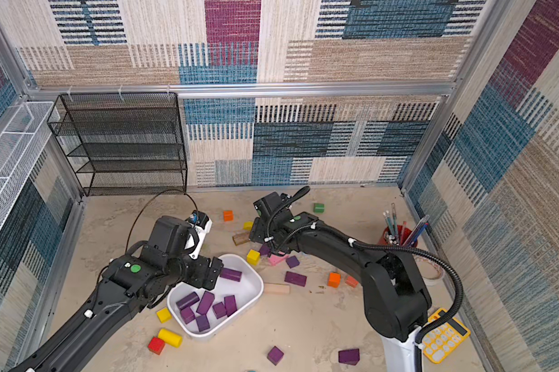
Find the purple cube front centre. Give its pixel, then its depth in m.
(275, 355), 0.845 m
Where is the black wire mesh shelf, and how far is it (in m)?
(100, 133), 1.080 m
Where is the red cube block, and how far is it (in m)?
(156, 345), 0.871 m
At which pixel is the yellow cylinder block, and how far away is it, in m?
(175, 340), 0.872 m
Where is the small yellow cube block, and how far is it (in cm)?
(163, 316), 91.3 cm
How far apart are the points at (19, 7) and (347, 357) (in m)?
1.151
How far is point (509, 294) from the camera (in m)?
0.820
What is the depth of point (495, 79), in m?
0.847
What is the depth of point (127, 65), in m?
0.912
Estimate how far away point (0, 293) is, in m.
0.850
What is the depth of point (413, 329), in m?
0.578
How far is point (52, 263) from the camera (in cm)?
110.1
